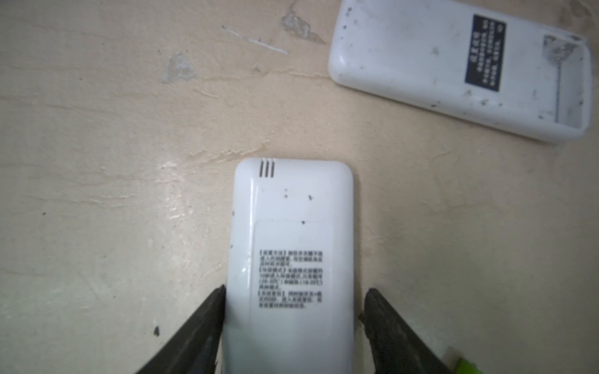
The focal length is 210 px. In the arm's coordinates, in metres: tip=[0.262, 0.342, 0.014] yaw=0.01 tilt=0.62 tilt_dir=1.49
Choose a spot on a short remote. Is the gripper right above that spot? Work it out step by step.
Short remote: pixel (291, 207)
Spot straight below the gripper: (293, 304)
Offset right in the picture ≈ -0.002 m
Offset up in the picture ≈ 0.040 m
Picture right, in the arm's axes = (cos(yaw), sin(yaw)) = (cos(0.01), sin(0.01)) = (1.000, 0.010)
Picture up, in the arm's axes = (-sin(yaw), cos(yaw)) = (-0.010, 1.000)
Move = offset right × picture right + offset up × picture up = -0.002 × (1.000, 0.010) + 0.040 × (-0.010, 1.000) = (-0.002, 0.040) m
New position = tip + move = (0.262, 0.342) + (-0.002, 0.040) = (0.260, 0.382) m
Length of the move = √((-0.002)² + 0.040²) = 0.040 m
Lined up (within 0.02 m)? 0.040 ≥ 0.02, so no
